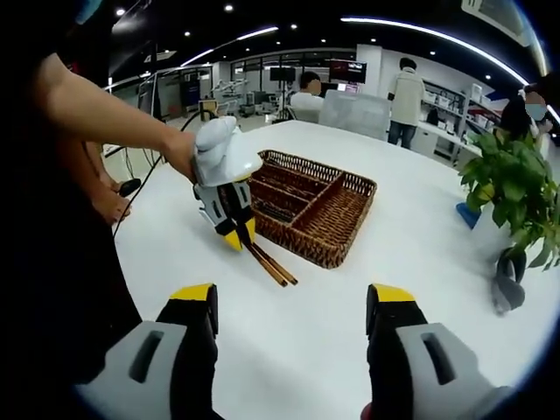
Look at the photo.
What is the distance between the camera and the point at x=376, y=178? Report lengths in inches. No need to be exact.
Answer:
Close to 21 in.
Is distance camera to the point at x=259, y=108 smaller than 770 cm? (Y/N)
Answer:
Y
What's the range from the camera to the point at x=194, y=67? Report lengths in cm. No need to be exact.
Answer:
Roughly 423 cm from the viewpoint.
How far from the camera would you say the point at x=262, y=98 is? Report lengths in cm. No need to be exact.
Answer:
Somewhere near 469 cm.
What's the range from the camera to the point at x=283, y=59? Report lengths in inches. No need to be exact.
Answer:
Depth: 165 in.
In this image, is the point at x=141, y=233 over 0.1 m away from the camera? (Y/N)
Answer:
Y
